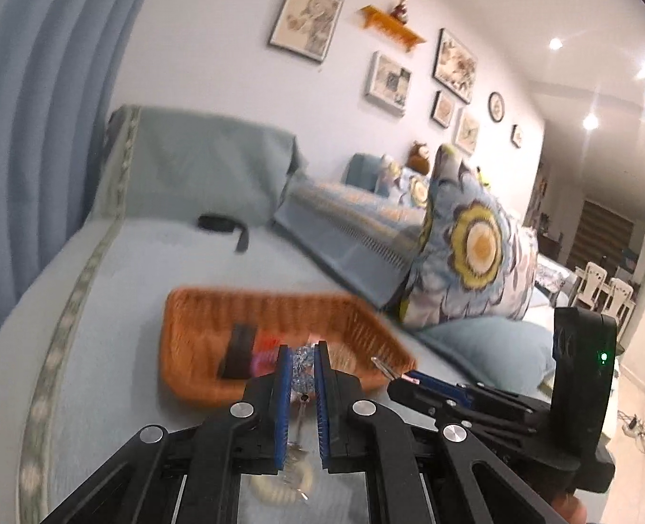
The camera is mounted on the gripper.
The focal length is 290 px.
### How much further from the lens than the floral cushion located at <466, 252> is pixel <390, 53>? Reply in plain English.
The front-to-back separation from the floral cushion located at <466, 252> back to pixel <390, 53> is 34.2 inches.

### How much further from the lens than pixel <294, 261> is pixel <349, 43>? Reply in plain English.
The front-to-back separation from pixel <294, 261> back to pixel <349, 43> is 16.8 inches.

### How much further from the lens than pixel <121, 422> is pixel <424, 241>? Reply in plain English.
The front-to-back separation from pixel <121, 422> back to pixel <424, 241> is 14.8 inches.

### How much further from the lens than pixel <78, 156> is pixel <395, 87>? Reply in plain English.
The front-to-back separation from pixel <78, 156> back to pixel <395, 87> is 31.1 inches.

